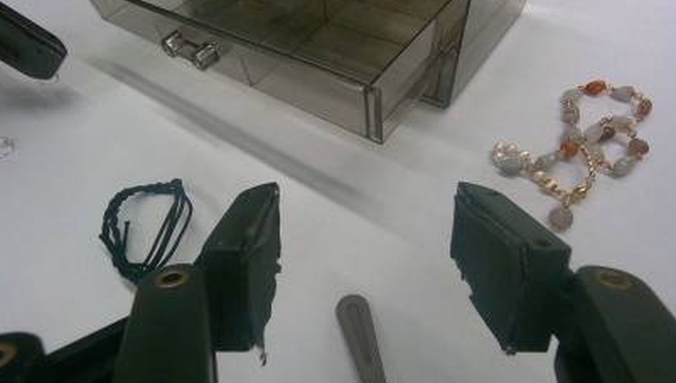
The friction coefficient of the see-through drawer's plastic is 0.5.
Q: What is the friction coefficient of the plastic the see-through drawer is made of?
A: The drawer's plastic has a friction coefficient of 0.5.
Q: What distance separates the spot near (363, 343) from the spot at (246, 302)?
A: 80 mm
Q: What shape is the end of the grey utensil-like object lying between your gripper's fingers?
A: Rounded
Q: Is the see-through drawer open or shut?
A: Open
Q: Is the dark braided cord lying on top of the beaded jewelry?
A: No, they're apart
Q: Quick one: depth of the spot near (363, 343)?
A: 139 mm
